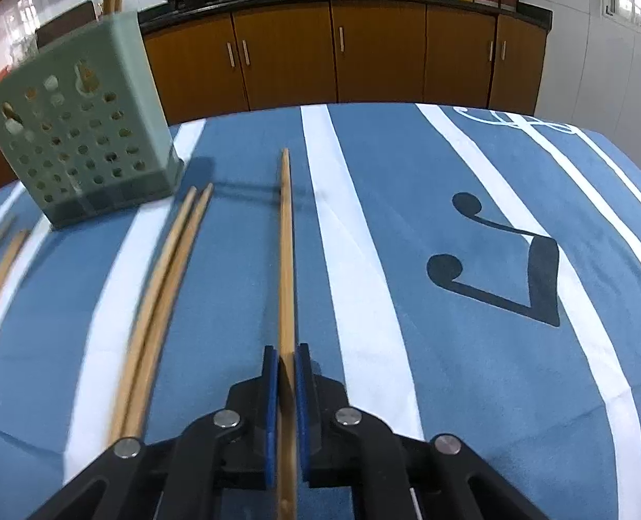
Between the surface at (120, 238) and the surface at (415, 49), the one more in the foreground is the surface at (120, 238).
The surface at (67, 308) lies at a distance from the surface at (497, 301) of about 246 mm.
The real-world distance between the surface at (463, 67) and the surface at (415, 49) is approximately 266 mm.
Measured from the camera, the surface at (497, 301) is 148 mm away.
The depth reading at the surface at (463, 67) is 1197 mm.
